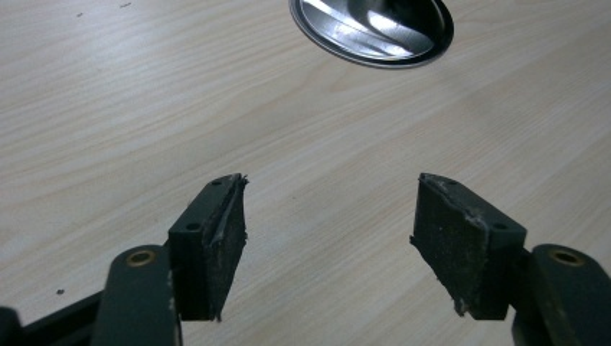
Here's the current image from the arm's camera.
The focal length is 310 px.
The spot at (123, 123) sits 8 in from the camera.
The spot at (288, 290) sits 6 in from the camera.
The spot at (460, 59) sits 10 in from the camera.
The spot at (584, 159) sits 9 in from the camera.
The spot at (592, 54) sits 12 in from the camera.
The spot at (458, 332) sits 6 in from the camera.
